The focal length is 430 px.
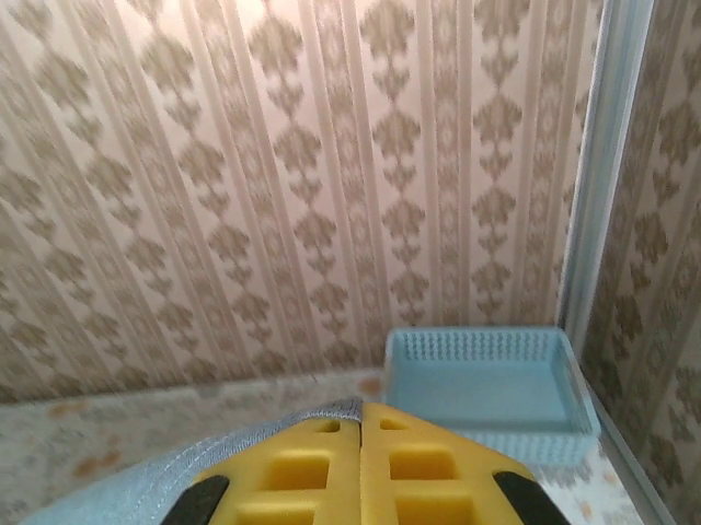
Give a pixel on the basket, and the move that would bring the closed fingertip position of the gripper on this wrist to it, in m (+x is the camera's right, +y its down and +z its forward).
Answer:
[482, 383], offset (0.222, 0.175, 0.646)

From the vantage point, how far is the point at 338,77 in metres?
0.56

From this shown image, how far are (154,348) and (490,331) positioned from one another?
2.027ft

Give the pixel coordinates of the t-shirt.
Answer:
(208, 454)

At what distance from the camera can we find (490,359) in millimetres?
768

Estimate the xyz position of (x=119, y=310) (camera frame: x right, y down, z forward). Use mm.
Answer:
(-416, 85, 756)

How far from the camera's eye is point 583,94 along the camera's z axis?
1.887 ft

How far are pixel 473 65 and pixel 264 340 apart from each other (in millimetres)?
575

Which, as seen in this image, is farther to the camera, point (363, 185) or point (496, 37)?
point (363, 185)

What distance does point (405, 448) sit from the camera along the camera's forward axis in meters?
0.07

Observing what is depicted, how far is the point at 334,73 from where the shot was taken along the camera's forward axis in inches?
21.80

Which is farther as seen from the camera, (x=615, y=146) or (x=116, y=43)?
(x=615, y=146)

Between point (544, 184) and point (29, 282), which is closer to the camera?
point (544, 184)

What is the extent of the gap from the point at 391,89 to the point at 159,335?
1.948ft

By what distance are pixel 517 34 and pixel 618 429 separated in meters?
0.61

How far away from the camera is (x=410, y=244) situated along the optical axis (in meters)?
0.70

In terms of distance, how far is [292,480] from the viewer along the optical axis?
7.3cm

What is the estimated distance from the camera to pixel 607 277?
65.9 centimetres

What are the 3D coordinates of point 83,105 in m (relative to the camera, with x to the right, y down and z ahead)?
(-0.362, -0.210, 0.566)
